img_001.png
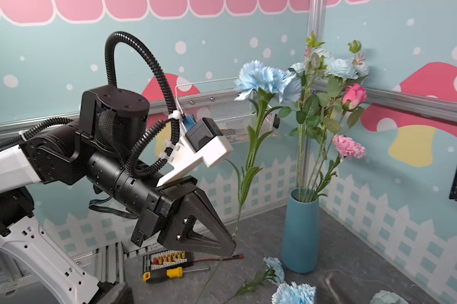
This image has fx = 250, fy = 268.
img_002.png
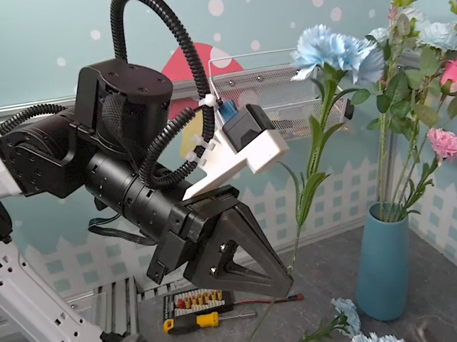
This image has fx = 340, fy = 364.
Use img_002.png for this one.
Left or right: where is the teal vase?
right
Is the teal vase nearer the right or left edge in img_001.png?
right
